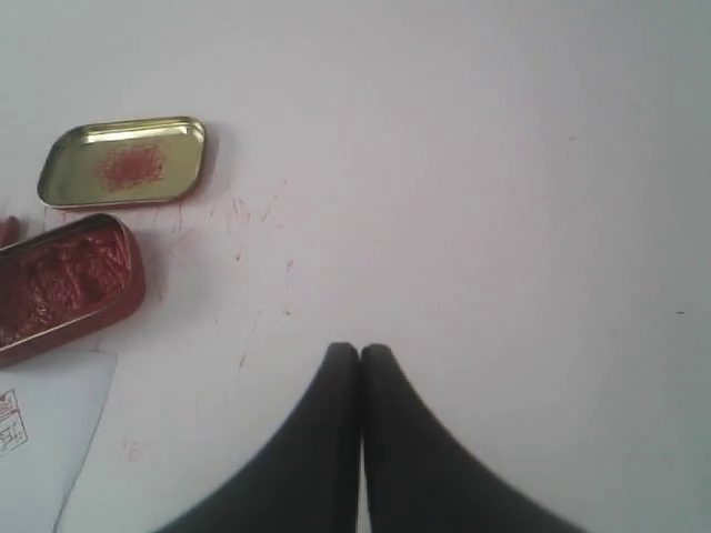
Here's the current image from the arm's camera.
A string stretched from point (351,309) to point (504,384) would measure 4 inches.
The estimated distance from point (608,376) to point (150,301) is 12 inches.
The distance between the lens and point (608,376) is 13 inches.
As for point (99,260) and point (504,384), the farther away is point (99,260).
